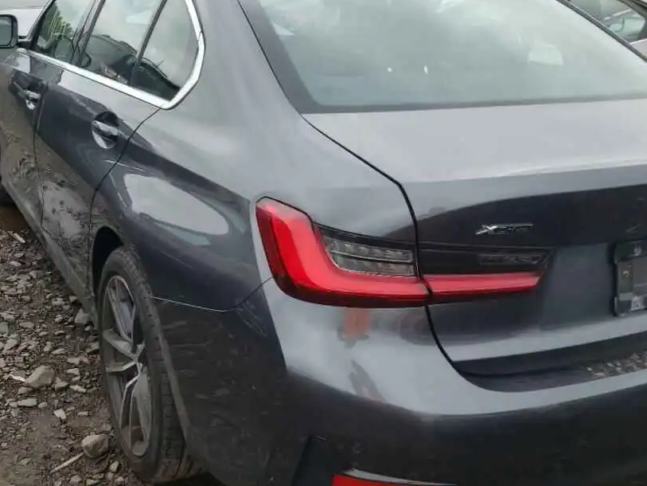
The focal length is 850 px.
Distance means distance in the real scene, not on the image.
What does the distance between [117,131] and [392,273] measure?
1.23 m

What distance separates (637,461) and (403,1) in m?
1.52

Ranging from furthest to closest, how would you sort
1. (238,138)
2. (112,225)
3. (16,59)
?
(16,59)
(112,225)
(238,138)

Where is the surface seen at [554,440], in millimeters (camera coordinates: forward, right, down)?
(1813, 494, 421)

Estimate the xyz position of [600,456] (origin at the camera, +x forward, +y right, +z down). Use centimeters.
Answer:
(189, 62, 48)

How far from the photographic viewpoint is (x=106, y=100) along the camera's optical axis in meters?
2.80

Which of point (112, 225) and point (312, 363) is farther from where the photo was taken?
point (112, 225)

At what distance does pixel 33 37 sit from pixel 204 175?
7.65ft

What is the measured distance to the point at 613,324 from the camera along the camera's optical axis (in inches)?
75.2

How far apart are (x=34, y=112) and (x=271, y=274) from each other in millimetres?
2100

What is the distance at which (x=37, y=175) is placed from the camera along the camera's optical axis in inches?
142

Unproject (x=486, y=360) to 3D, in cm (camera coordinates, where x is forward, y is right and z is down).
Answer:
(178, 34, 25)

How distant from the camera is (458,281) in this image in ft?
5.78

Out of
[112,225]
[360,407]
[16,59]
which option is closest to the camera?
[360,407]

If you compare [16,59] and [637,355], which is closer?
[637,355]

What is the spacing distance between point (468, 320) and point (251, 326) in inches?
18.7

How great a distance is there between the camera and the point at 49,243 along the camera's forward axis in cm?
357

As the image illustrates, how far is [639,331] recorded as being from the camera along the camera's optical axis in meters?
1.93

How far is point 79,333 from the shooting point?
373 cm

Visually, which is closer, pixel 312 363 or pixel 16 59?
pixel 312 363

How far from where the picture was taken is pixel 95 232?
2.76 meters

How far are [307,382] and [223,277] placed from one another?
13.9 inches

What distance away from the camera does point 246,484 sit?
80.2 inches
